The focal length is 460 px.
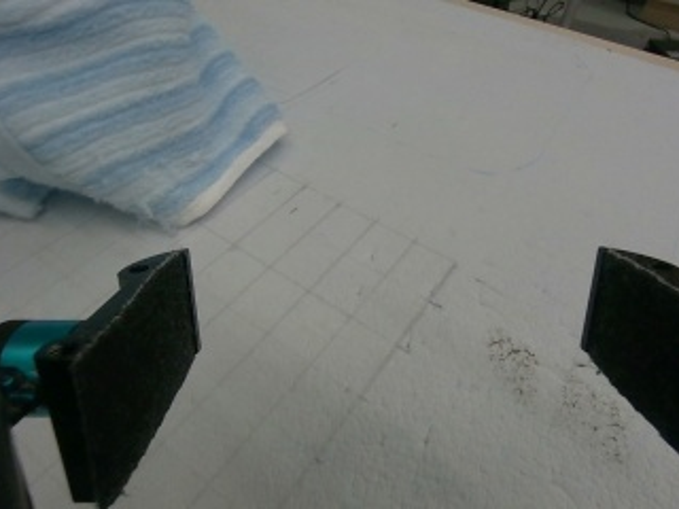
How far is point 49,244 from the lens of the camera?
186 millimetres

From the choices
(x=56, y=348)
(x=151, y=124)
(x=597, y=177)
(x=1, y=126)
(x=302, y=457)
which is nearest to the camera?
(x=56, y=348)

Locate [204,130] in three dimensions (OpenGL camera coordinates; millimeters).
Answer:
(-61, 57, -210)

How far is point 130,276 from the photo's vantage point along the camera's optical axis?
0.084m

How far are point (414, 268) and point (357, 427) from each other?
2.75 inches

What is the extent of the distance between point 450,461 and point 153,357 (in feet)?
0.315

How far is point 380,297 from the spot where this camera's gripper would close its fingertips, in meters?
0.064

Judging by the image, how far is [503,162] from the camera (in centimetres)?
23.6

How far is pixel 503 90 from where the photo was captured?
28.7cm

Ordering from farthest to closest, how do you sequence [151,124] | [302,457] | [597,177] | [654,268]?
[597,177]
[151,124]
[302,457]
[654,268]

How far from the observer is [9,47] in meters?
0.158

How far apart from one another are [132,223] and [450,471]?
0.155m

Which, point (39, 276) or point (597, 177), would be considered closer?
point (39, 276)

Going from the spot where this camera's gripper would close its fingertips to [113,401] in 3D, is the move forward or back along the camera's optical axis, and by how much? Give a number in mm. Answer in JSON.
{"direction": "back", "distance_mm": 44}

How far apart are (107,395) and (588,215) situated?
0.212m

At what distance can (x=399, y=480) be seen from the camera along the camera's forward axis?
13.2 cm

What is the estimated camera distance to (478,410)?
147mm

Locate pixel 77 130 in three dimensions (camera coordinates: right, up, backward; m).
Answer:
(-0.099, 0.047, -0.174)

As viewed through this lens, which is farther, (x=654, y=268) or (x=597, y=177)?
(x=597, y=177)

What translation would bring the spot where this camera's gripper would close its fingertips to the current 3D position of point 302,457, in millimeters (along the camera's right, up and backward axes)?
(-20, -53, -23)

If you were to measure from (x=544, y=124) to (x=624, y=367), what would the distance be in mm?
212

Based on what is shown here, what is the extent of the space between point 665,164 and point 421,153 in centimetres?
13.0

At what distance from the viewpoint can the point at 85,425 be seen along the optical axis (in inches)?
2.41

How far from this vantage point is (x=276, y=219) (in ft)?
0.661

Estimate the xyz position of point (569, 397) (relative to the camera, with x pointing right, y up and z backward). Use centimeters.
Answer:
(7.6, -4.7, -15.1)

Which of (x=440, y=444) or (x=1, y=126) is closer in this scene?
(x=440, y=444)

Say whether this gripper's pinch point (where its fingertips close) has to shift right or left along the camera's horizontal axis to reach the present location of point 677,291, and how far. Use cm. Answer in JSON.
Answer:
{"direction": "right", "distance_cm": 4.5}
